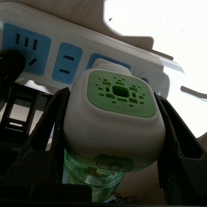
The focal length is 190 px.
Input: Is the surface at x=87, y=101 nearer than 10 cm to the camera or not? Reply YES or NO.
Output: YES
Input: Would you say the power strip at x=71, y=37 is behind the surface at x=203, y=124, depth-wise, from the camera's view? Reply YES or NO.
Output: NO
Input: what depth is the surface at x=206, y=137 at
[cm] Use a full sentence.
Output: Measured from the camera, the surface at x=206, y=137 is 143.5 cm away.
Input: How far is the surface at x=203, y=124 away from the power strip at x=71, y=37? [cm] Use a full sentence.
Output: In the real scene, the surface at x=203, y=124 and the power strip at x=71, y=37 are separated by 21.5 cm, point to point.
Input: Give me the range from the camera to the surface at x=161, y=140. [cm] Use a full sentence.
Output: The depth of the surface at x=161, y=140 is 8.7 cm.
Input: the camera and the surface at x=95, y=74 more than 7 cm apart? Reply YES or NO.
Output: YES
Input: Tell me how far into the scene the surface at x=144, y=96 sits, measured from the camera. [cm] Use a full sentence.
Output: The camera is separated from the surface at x=144, y=96 by 9.7 cm.
